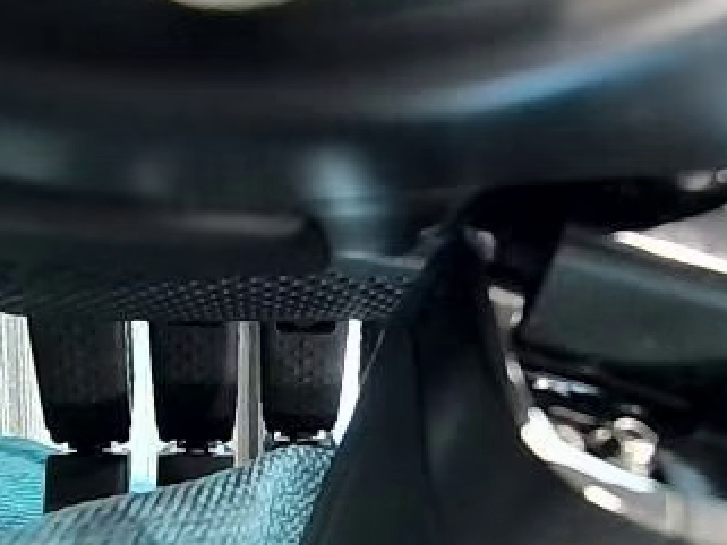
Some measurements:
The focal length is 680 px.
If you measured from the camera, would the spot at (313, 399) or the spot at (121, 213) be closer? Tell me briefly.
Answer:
The spot at (121, 213), by the look of it.
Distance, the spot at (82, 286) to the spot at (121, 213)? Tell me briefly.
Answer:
It's about 2.2 cm.
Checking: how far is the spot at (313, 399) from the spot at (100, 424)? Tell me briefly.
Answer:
4.1 cm
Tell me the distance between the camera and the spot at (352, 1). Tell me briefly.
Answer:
Its depth is about 4.9 cm.
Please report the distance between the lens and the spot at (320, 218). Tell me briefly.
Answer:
About 6.4 cm.
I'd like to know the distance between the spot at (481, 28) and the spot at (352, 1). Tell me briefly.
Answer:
That's roughly 0.9 cm.
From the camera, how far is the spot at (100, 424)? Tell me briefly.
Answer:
Somewhere near 11.9 cm.
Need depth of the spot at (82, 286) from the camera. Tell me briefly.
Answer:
Roughly 7.9 cm.
